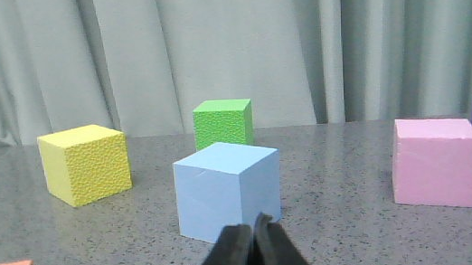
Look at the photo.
As seen in the frame, should the yellow textured cube near x=86, y=165 be carried up or down to reach the green foam cube near x=223, y=120? up
Hey, can you tell me if the yellow textured cube near x=86, y=165 is narrower than 10 centimeters? yes
Determine if the yellow textured cube near x=86, y=165 sits right or left of the green foam cube near x=223, y=120 in the picture. left
With the green foam cube near x=223, y=120 as reference, answer right or left: where is the pink cube near x=436, y=151 in the image? right
